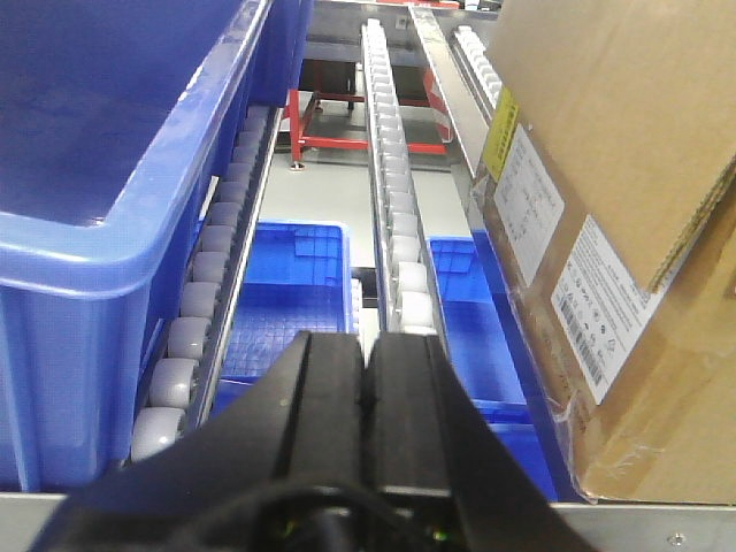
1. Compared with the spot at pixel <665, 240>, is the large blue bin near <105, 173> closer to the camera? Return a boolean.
False
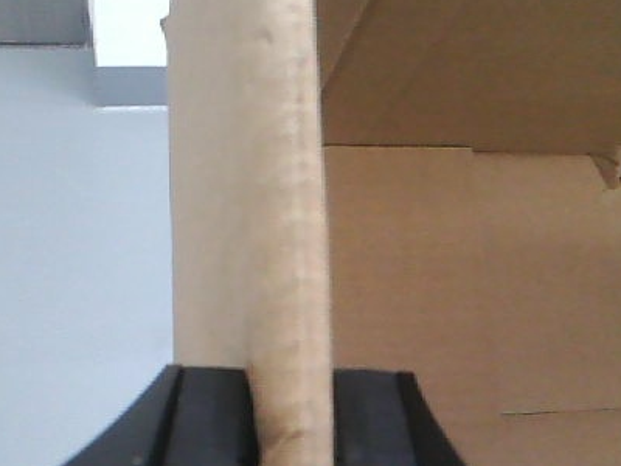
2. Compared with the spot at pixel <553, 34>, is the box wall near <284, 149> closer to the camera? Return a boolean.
True
